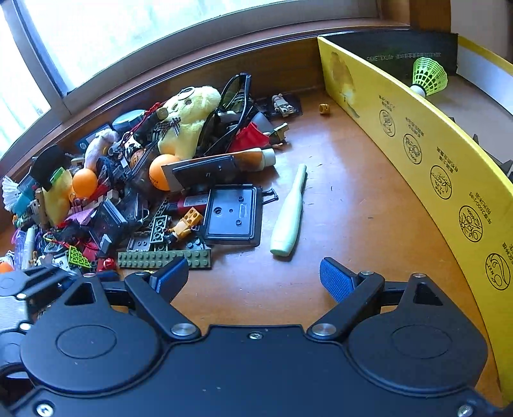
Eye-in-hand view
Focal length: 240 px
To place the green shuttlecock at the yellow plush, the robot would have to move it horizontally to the left in the image.
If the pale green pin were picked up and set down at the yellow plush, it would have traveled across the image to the left.
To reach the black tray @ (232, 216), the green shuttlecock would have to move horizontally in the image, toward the left.
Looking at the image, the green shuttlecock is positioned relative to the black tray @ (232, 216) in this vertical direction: up.
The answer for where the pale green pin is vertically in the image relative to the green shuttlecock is down.
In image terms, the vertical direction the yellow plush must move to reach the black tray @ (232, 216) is down.
